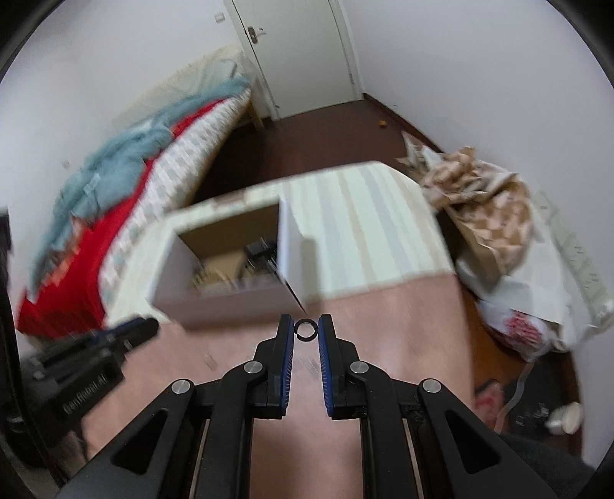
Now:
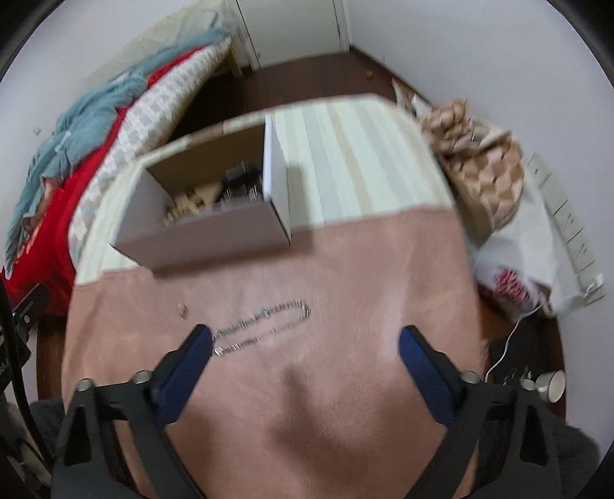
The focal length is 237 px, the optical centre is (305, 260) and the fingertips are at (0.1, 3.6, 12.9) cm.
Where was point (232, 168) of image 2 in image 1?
[253, 243]
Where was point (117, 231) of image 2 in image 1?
[153, 292]
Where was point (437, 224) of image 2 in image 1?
[433, 290]
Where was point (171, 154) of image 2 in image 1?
[199, 225]
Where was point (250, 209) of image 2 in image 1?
[269, 289]
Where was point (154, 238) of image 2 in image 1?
[186, 304]
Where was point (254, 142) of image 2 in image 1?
[271, 219]
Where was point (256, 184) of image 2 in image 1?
[273, 257]
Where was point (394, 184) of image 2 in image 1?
[396, 253]
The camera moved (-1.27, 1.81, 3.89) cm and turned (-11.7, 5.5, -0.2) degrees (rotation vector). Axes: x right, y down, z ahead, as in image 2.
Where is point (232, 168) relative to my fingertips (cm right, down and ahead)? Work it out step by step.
In image 1: (253, 243)
Lens distortion: too large to triangulate
Depth ≈ 26.9 cm
Right of the camera ≈ -9.0 cm
Down from the camera ≈ -11.4 cm
Offset = (right, down, depth) - fingertips = (-9.0, -11.4, 26.9) - (0.1, 3.6, 12.9) = (-9.1, -15.0, 14.0) cm
Between the fingers? no
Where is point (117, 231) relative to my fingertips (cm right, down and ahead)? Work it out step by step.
In image 1: (153, 292)
Lens distortion: too large to triangulate
Depth ≈ 19.1 cm
Right of the camera ≈ -19.9 cm
Down from the camera ≈ -3.1 cm
Offset = (right, down, depth) - fingertips = (-19.9, -3.1, 19.1) - (0.1, 3.6, 12.9) = (-20.0, -6.7, 6.2) cm
Between the fingers? no
